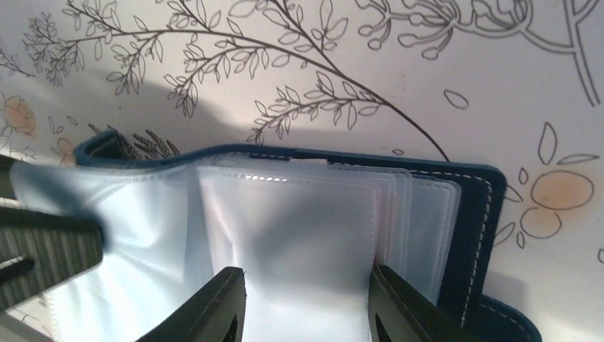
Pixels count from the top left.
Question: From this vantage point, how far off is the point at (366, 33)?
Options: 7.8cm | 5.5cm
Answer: 7.8cm

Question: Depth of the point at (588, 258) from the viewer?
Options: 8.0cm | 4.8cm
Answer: 8.0cm

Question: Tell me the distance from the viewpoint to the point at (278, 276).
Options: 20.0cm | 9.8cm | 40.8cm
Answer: 9.8cm

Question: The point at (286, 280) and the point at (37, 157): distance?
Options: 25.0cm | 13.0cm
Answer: 13.0cm

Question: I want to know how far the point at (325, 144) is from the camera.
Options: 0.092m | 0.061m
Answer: 0.092m

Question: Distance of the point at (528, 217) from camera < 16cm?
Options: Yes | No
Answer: Yes

